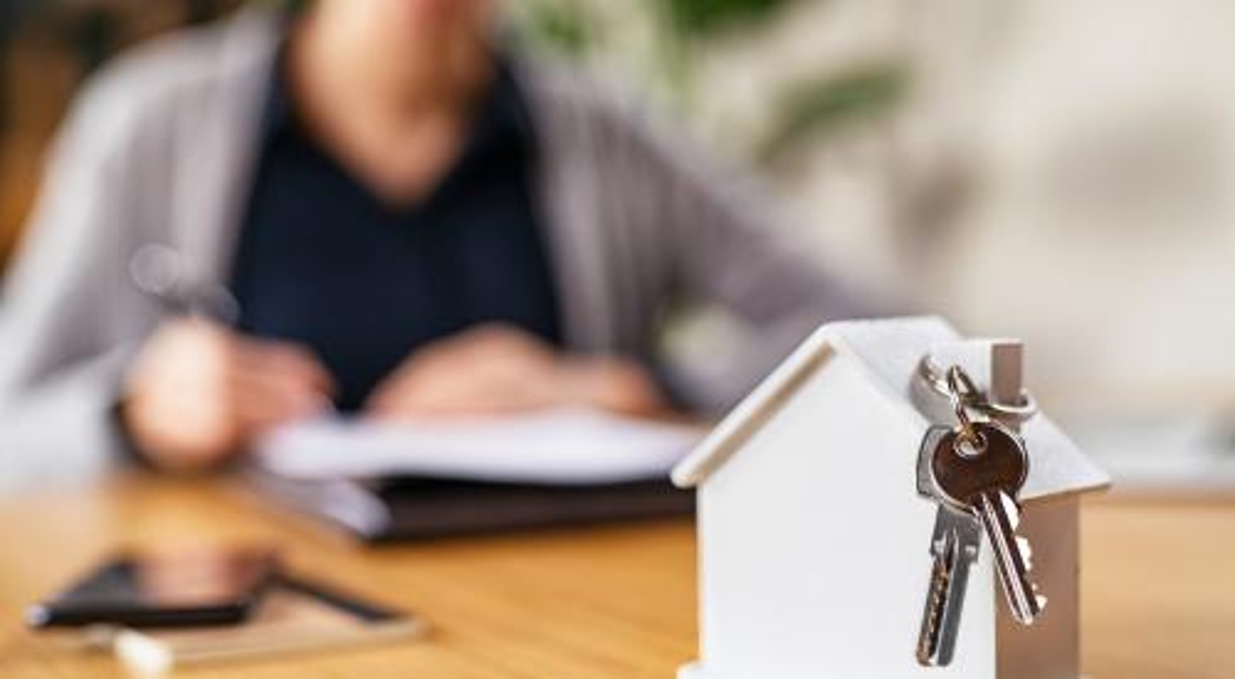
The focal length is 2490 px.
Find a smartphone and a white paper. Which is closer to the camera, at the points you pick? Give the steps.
Smartphone: pixel (164, 591), depth ~ 99.8 cm
White paper: pixel (485, 450), depth ~ 144.4 cm
Compare the depths: 99.8 < 144.4
Closer: smartphone
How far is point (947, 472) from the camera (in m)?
0.749
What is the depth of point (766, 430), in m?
0.811
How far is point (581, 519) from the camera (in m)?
1.309
